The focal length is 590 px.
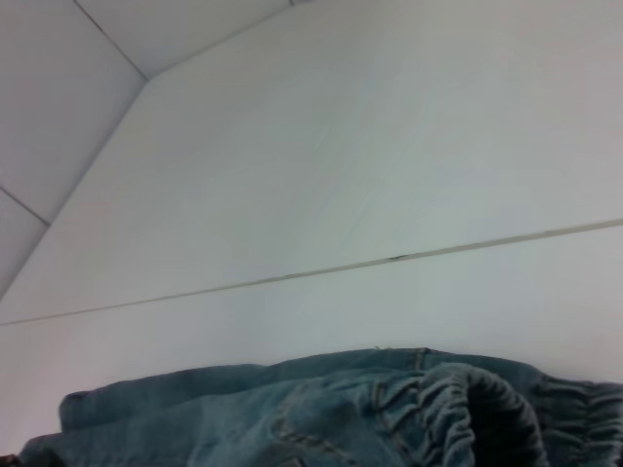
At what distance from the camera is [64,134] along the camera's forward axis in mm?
1015

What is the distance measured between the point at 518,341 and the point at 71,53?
0.959 meters

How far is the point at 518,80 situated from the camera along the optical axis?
50.7 cm

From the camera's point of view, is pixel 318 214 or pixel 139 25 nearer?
pixel 318 214

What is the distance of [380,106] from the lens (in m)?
0.612

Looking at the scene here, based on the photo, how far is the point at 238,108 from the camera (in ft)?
2.719

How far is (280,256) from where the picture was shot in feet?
1.804

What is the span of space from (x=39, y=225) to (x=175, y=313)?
0.485 metres

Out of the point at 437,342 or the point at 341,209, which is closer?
the point at 437,342

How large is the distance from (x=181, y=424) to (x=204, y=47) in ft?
2.559

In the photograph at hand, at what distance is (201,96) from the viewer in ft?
3.113

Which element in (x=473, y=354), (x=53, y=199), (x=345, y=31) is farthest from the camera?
(x=53, y=199)

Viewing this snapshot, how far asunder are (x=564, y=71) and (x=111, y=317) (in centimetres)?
52.7

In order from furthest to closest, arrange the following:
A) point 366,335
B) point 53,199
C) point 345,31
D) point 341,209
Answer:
point 53,199
point 345,31
point 341,209
point 366,335

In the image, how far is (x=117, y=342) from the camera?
63.4 centimetres

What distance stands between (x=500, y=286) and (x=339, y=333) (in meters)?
0.127

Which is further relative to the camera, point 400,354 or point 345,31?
point 345,31

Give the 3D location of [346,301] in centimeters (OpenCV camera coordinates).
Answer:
(2.2, 5.2, 46.3)

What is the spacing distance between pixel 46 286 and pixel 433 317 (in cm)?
64.2

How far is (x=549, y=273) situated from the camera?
14.57 inches

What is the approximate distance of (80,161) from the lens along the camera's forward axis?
1035 millimetres

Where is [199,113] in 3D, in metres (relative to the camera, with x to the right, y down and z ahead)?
(-0.183, -0.188, 0.913)

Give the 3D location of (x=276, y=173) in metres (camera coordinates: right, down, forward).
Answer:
(-0.045, -0.068, 0.652)
